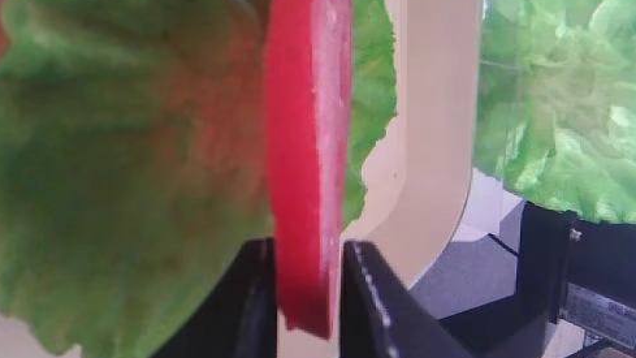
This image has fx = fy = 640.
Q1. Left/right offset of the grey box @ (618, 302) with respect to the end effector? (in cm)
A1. 21.4 centimetres right, roughly.

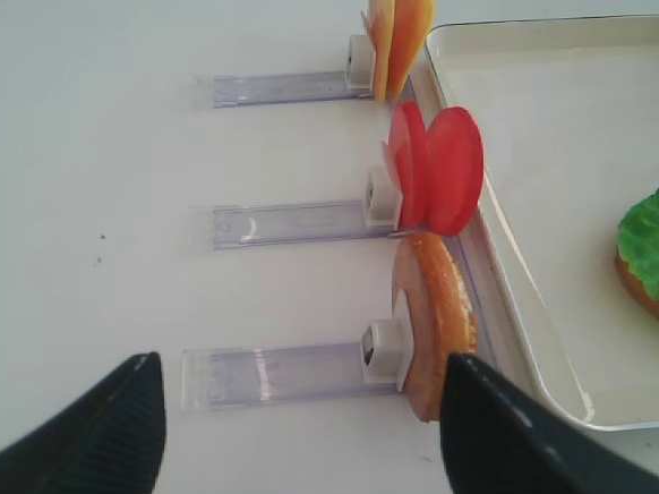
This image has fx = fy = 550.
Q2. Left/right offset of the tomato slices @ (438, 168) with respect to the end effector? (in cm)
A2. 9.1 centimetres right, roughly.

